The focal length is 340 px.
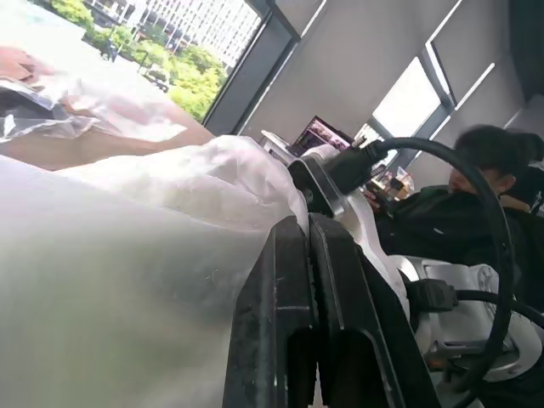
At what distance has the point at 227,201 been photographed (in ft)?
0.367

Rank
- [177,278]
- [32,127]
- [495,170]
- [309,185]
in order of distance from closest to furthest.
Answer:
[177,278]
[309,185]
[32,127]
[495,170]

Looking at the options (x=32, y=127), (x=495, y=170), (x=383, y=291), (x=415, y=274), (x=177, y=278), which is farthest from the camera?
(x=495, y=170)

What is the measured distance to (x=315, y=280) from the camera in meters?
0.070

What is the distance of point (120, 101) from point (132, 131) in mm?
46

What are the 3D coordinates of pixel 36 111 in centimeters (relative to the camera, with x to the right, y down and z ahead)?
(-23.0, -9.2, 32.4)

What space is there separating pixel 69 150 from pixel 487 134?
100.9 centimetres

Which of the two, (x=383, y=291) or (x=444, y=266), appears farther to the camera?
(x=444, y=266)

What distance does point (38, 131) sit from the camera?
12.34 inches

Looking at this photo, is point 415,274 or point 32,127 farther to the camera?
point 32,127

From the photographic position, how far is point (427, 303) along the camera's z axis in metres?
0.183

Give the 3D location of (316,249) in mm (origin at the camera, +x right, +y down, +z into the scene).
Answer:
(10, 10, 77)

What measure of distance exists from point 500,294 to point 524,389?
0.339 feet

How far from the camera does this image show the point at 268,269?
0.232 feet

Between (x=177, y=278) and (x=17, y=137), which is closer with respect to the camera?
(x=177, y=278)

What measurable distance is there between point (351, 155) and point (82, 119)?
12.97 inches

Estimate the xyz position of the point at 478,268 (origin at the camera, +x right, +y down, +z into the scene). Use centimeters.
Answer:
(14.2, 4.3, 22.8)

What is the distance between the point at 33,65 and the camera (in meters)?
0.338

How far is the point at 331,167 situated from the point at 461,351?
16.0cm

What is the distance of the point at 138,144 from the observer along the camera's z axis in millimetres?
409

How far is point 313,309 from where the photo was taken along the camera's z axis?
2.41 inches

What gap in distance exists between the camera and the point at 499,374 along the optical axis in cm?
22.2

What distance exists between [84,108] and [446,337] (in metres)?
0.410
